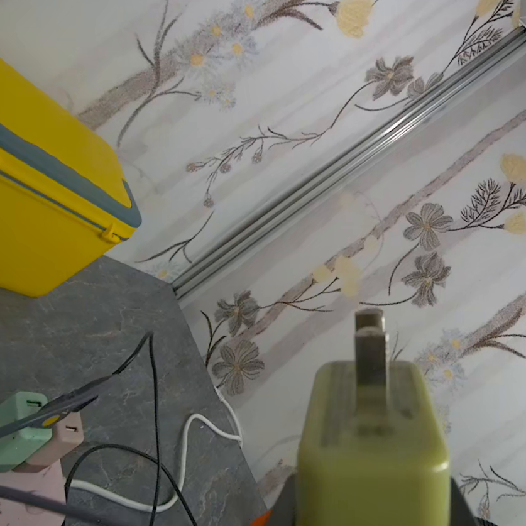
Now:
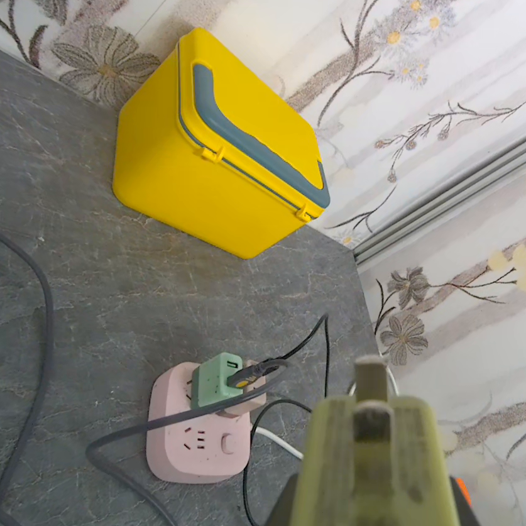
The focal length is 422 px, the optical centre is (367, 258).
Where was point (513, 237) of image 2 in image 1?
[333, 250]
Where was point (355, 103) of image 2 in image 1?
[160, 123]
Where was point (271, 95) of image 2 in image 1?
[57, 109]
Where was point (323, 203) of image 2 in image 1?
[134, 223]
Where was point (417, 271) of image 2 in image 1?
[245, 296]
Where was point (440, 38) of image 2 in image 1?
[244, 63]
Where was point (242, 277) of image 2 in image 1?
[32, 318]
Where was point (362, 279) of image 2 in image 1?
[186, 313]
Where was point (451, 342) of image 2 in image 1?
[287, 358]
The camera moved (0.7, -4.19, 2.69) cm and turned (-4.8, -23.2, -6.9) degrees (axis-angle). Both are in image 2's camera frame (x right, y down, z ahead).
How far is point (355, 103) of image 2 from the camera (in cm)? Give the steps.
Same point in image 1: (160, 123)
Lens distortion: small, but non-square pixels can throw off triangulation
Depth ≈ 67.9 cm
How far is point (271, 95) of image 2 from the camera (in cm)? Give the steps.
Same point in image 1: (57, 109)
Lens distortion: small, but non-square pixels can throw off triangulation
Depth ≈ 55.9 cm
